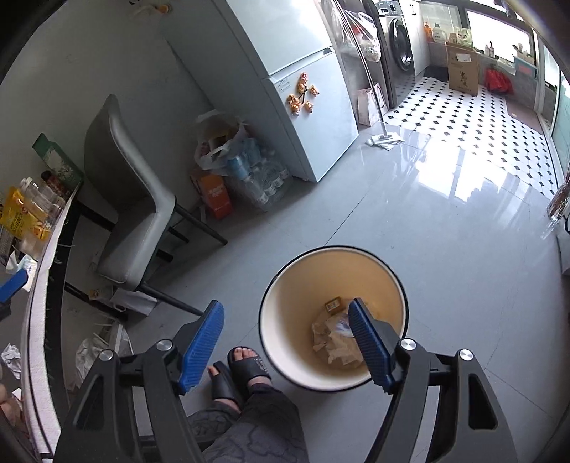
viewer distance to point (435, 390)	44 cm
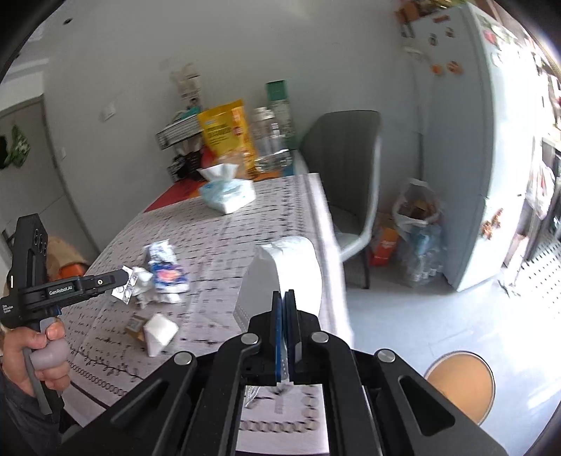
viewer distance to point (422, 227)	87 cm
